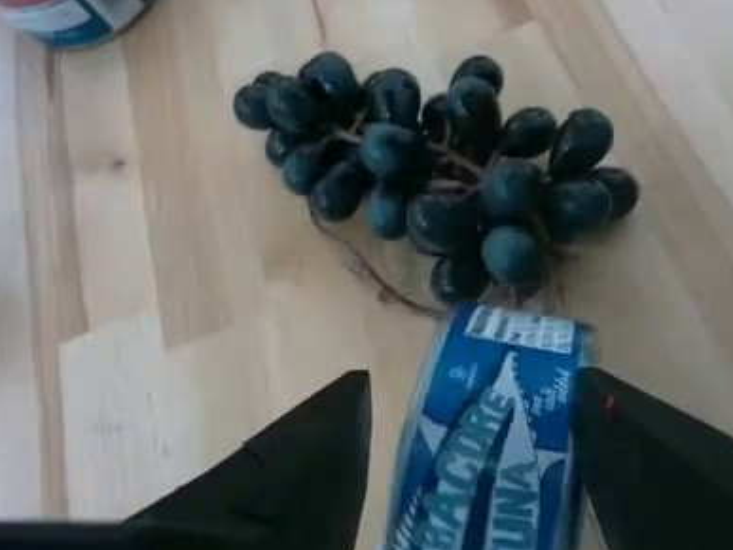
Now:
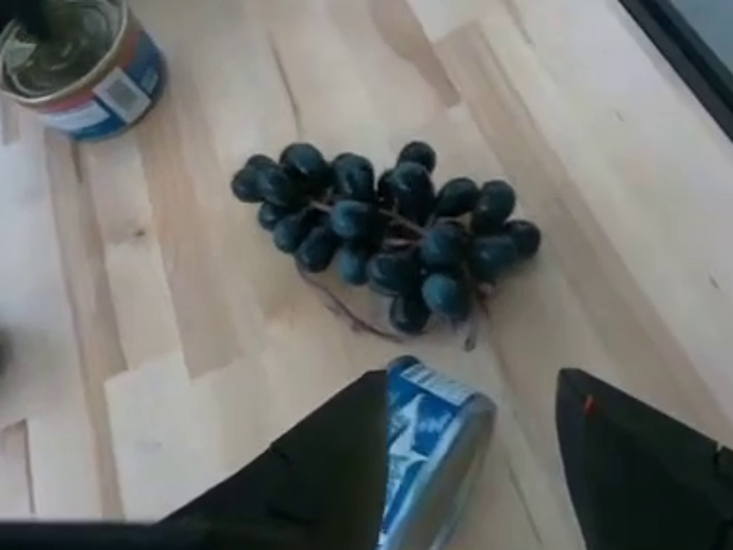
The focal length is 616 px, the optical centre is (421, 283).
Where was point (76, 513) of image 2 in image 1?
[10, 508]
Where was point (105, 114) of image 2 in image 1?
[84, 15]
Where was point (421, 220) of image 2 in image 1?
[480, 159]
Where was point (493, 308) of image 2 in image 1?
[569, 280]
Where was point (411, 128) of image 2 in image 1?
[467, 48]
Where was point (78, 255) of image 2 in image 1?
[42, 186]
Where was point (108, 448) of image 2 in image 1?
[57, 429]
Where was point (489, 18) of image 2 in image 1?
out of view
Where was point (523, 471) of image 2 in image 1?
hidden
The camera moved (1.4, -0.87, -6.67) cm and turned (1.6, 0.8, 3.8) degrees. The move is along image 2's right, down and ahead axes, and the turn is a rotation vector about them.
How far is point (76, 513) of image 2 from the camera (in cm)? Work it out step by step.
In image 1: (10, 508)
Lens distortion: small
Without the rotation = (10, 508) rotated by (-1.6, -0.8, -3.8) degrees = (9, 558)
Disparity in x = 9 - 76 = -67 px
Pixels from centre = 9 - 421 = -412 px
Depth = (focal length · move right - pixels from centre · move ahead) / disparity = (616 · 1.4 - (-412) · (-6.67)) / (-67) = (862.4 - 2748.04) / (-67) = -1885.64 / (-67) = 28.1 cm
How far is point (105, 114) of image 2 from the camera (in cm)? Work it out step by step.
In image 1: (84, 15)
Lens distortion: small
Without the rotation = (84, 15) rotated by (-1.6, -0.8, -3.8) degrees = (60, 56)
Disparity in y = 56 - 114 = -58 px
Pixels from centre = 56 - 283 = -227 px
Depth = (focal length · move down - pixels from centre · move ahead) / disparity = (616 · (-0.87) - (-227) · (-6.67)) / (-58) = (-535.92 - 1514.09) / (-58) = -2050.01 / (-58) = 35.3 cm
